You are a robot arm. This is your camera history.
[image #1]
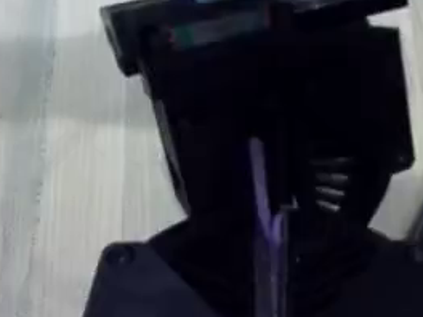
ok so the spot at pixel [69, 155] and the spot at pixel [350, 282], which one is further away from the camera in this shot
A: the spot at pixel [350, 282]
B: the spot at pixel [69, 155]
B
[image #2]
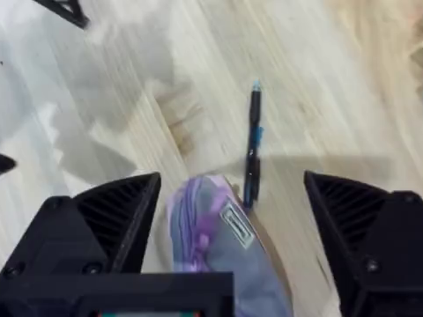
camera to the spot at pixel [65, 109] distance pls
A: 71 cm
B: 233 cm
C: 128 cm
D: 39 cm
D
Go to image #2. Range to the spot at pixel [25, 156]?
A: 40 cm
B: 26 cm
A
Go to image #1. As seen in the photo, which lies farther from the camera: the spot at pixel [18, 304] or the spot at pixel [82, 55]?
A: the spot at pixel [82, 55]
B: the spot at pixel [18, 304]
A
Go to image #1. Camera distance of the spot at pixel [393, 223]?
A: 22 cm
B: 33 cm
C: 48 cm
B
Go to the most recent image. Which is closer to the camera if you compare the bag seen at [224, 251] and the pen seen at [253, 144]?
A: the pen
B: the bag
B
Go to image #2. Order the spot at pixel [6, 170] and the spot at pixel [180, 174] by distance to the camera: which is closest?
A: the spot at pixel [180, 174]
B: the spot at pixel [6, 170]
B
